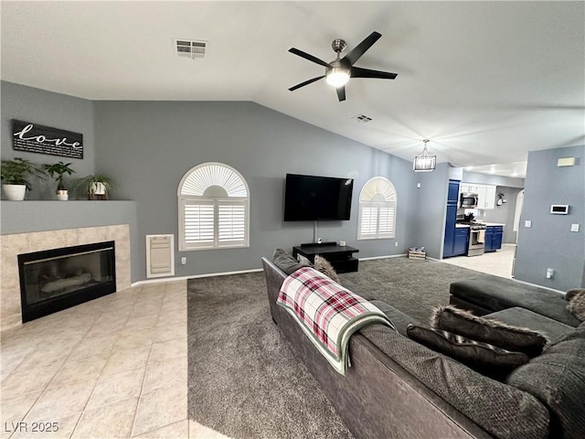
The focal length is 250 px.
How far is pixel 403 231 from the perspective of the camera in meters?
6.81

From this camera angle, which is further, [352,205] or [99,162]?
[352,205]

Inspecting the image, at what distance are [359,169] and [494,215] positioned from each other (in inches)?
263

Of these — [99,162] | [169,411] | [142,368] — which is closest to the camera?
[169,411]

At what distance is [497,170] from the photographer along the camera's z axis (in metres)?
7.30

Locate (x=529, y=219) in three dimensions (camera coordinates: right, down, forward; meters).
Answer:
(4.57, 0.01, 4.75)

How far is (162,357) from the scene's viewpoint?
2.34 meters

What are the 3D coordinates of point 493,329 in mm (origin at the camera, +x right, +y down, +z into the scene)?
(1102, 605, 1354)

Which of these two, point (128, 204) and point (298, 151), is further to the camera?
point (298, 151)

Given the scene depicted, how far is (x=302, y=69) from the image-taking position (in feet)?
11.1

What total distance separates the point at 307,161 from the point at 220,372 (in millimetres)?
4278

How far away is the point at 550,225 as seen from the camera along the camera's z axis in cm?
448

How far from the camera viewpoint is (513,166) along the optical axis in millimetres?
6535

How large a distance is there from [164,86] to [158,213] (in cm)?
201

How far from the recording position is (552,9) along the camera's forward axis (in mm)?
1900

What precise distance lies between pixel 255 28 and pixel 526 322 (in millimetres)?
3698

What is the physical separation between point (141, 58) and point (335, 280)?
322 centimetres

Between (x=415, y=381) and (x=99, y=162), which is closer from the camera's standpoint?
(x=415, y=381)

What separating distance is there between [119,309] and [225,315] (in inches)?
56.1

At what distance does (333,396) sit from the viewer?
1.71m

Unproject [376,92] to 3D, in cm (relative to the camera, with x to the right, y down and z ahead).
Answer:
(123, -186, 363)

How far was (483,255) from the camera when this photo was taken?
7383 mm

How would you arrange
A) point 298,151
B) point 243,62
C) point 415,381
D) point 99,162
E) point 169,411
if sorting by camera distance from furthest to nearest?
point 298,151, point 99,162, point 243,62, point 169,411, point 415,381
